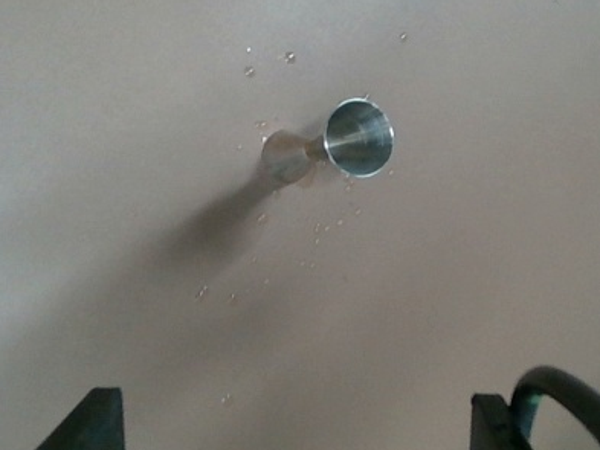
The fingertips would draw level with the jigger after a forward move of 8.9 inches.
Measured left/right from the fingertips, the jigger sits 0.9 inches right.
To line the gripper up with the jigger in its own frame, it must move 3.2 inches up.
